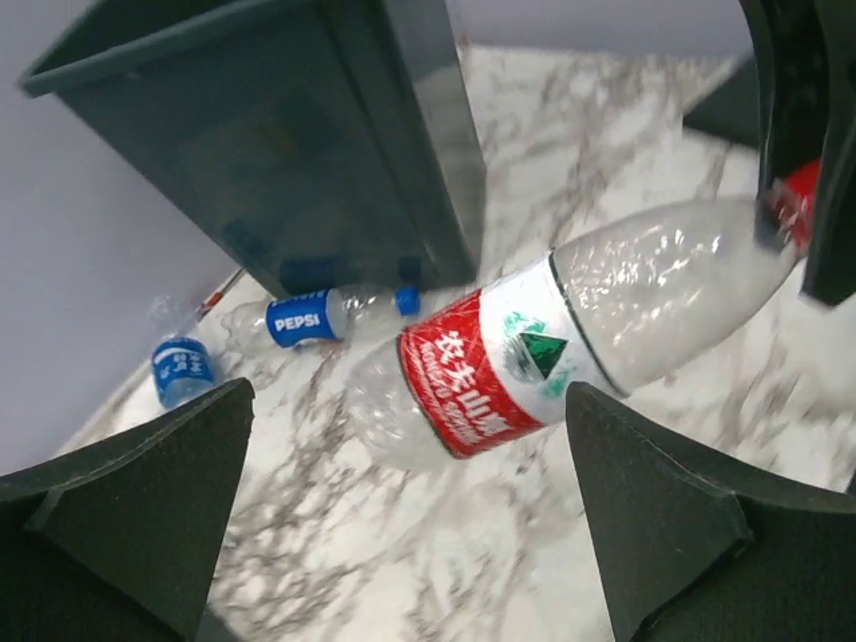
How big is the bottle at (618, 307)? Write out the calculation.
Physical size: about 20.1 cm
Endpoints: (359, 437), (810, 212)
Size in the image = sqrt((810 - 359)^2 + (437 - 212)^2) = 504 px
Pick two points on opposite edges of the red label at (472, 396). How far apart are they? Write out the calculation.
Physical size: about 6.4 cm
Endpoints: (434, 316), (495, 446)
Size in the image = sqrt((495 - 434)^2 + (446 - 316)^2) = 144 px
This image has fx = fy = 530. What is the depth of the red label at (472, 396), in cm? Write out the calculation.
Distance = focal length * physical size / size in the image = 530 * 6.4 / 144 = 23.6 cm
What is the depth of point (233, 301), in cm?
72.3
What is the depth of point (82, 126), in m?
0.572
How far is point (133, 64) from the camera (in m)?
0.370
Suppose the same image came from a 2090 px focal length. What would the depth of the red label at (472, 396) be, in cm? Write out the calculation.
Distance = focal length * physical size / size in the image = 2090 * 6.4 / 144 = 92.9 cm
